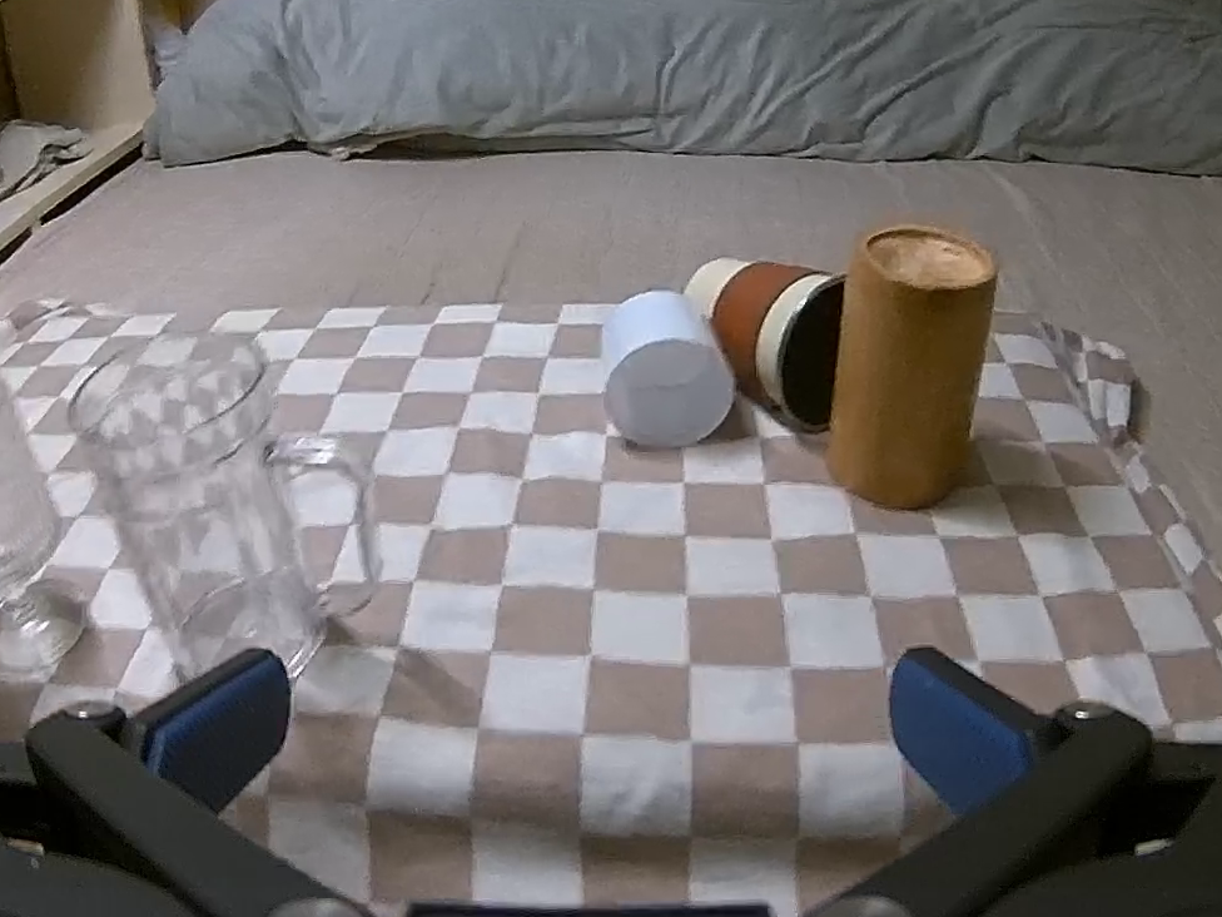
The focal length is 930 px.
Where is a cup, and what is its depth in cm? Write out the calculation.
Location: (775, 316)
Opposite edges: (752, 399), (769, 262)
Apparent span = sqrt((769 - 752)**2 + (399 - 262)**2) = 138 px
Physical span ~ 7.3 cm
Distance from the camera = focal length * physical span / apparent span = 930 * 7.3 / 138 = 49.2 cm
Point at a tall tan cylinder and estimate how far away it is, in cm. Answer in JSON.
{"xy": [922, 287], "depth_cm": 37.0}
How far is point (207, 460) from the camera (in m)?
0.294
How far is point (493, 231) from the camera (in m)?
0.917
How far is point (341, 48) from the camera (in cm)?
105.4
